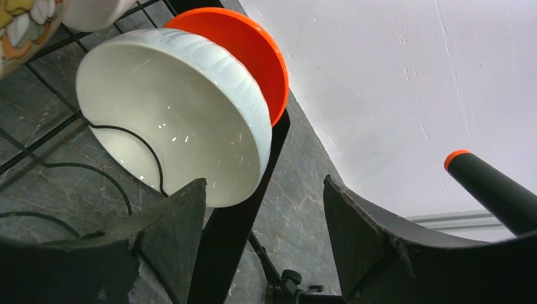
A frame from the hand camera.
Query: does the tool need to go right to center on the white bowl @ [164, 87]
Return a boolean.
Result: false
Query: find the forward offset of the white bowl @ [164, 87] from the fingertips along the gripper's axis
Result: The white bowl @ [164, 87]: 5.6 cm.
